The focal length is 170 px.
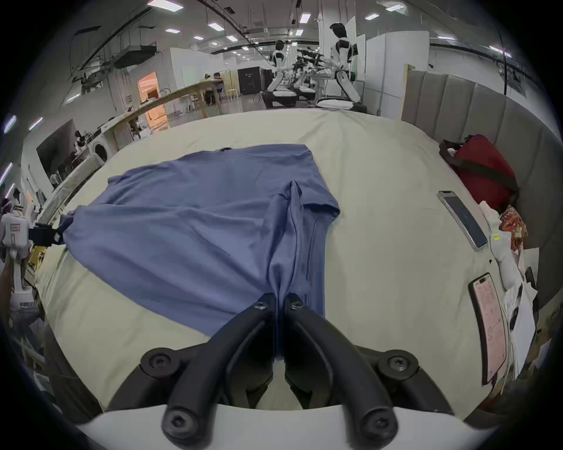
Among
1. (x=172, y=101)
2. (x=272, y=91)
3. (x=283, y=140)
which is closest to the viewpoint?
(x=283, y=140)

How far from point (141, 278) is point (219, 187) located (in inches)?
6.63

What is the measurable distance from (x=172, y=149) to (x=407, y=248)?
26.22 inches

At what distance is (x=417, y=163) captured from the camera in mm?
310

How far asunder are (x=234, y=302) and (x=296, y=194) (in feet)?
0.47

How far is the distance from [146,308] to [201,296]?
7.4cm

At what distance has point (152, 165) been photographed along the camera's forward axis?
34.6cm

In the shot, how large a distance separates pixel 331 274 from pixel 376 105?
353.4 centimetres

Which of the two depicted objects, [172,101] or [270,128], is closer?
[270,128]

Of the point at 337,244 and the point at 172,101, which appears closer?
the point at 337,244

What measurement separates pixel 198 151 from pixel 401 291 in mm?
521

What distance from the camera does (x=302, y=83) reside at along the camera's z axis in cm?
340.3

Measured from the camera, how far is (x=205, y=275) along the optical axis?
0.15 m

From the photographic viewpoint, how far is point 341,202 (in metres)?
0.22

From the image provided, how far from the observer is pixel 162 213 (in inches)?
8.25

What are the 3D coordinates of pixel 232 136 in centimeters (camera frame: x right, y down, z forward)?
(-14.6, -26.5, 44.2)

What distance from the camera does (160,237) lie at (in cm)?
17.9

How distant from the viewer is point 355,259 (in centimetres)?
16.2

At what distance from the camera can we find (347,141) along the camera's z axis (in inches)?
14.91

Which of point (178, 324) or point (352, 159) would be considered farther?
point (352, 159)

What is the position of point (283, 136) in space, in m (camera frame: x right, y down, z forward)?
(0.005, -0.235, 0.404)

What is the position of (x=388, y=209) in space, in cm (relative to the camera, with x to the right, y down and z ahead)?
(15.5, -2.2, 20.8)

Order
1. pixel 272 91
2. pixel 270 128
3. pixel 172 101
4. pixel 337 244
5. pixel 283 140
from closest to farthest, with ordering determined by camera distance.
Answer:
pixel 337 244 < pixel 283 140 < pixel 270 128 < pixel 272 91 < pixel 172 101
